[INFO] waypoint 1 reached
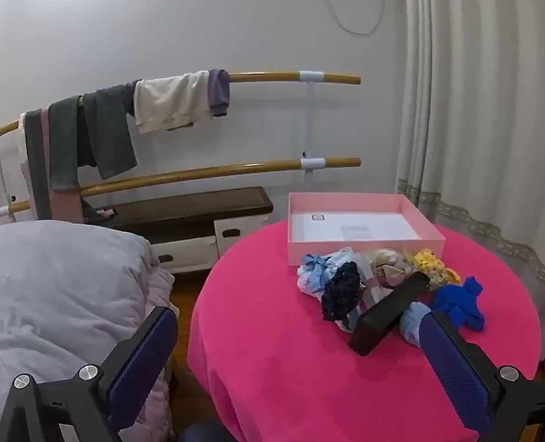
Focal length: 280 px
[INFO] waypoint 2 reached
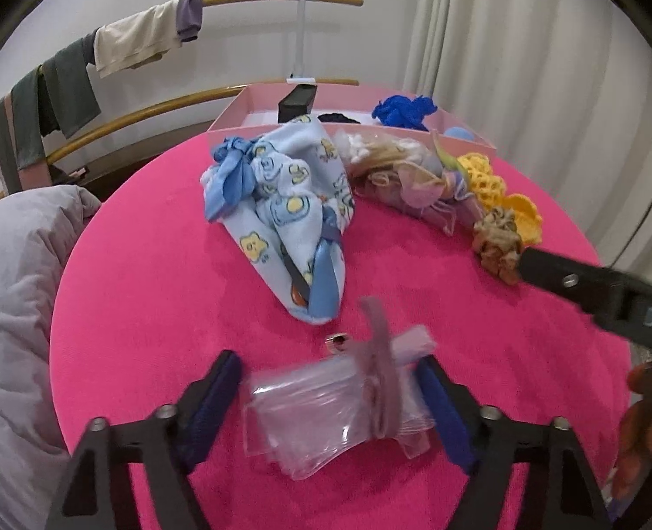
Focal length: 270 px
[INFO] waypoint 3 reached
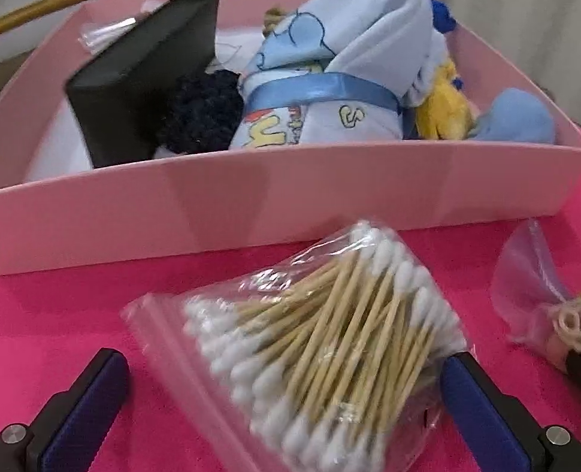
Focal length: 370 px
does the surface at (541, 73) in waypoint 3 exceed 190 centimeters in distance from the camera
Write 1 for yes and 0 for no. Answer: 0
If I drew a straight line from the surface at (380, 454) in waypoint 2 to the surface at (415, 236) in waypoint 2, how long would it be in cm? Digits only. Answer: 14.1
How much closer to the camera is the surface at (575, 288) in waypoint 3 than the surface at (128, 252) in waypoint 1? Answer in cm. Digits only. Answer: 53.2
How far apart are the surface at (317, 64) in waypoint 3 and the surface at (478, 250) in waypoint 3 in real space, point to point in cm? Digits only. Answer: 9.6
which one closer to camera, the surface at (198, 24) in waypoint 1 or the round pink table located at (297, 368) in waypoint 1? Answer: round pink table located at (297, 368) in waypoint 1
